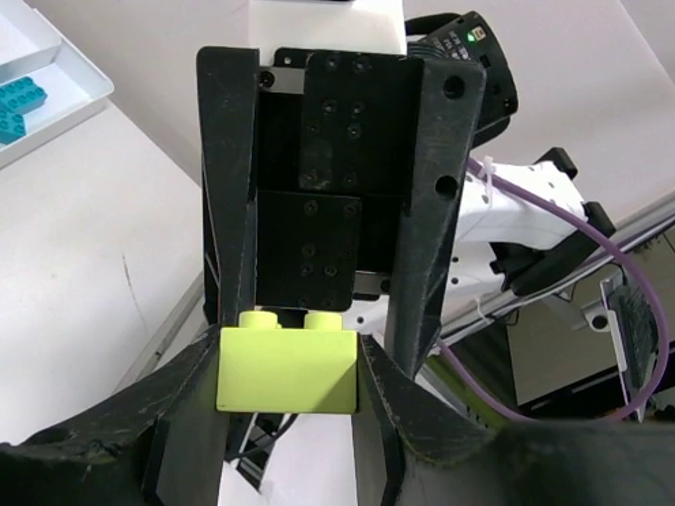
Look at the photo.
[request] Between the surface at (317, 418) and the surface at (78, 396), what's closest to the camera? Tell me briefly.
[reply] Pretty sure it's the surface at (317, 418).
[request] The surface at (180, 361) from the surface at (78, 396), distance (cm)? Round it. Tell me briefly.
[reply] Straight line: 43 centimeters.
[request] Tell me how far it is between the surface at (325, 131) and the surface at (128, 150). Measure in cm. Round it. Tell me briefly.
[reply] Best guess: 60 centimeters.
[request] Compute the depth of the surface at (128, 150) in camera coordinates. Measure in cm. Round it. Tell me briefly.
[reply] Around 72 centimeters.
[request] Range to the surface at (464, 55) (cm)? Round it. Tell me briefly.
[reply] Depth: 26 centimeters.
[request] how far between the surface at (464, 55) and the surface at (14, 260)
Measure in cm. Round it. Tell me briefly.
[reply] I get 46 centimeters.
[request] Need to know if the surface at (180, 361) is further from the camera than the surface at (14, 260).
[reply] no
